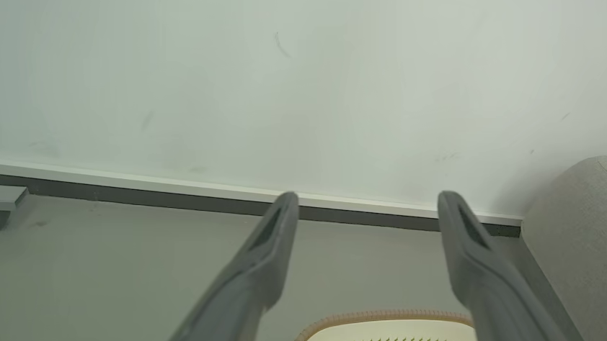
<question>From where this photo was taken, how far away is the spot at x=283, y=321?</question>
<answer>~57.0 centimeters.</answer>
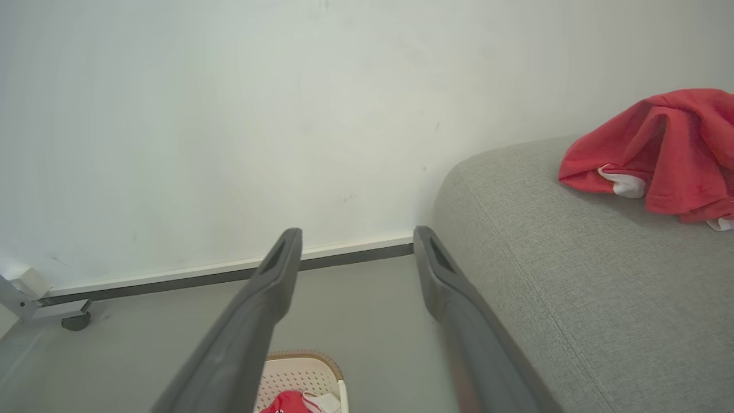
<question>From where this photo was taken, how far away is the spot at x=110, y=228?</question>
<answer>~67.3 centimeters.</answer>
